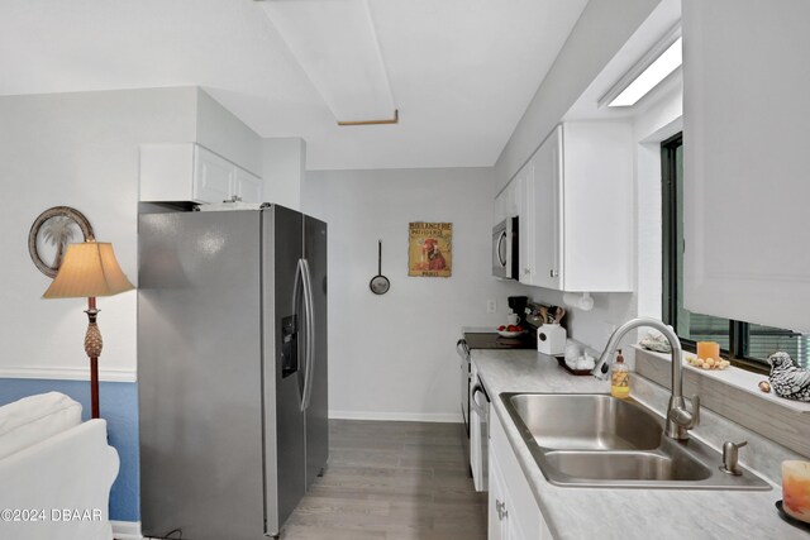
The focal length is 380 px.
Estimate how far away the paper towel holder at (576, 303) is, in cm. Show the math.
Edges: (563, 301), (594, 302)
Real span ≈ 16.6 cm
Apparent span = √((594 − 563)² + (302 − 301)²) = 31 px
Distance = focal length × real span / apparent span = 380 × 16.6 / 31 = 203.5 cm
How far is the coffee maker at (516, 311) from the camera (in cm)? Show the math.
Edges: (517, 295), (517, 325)
Real span ≈ 26.7 cm
Apparent span = 325 − 295 = 30 px
Distance = focal length × real span / apparent span = 380 × 26.7 / 30 = 338.2 cm
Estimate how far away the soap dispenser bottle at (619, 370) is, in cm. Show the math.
Edges: (620, 349), (619, 398)
Real span ≈ 20.8 cm
Apparent span = √((620 − 619)² + (398 − 349)²) = 49 px
Distance = focal length × real span / apparent span = 380 × 20.8 / 49 = 161.3 cm
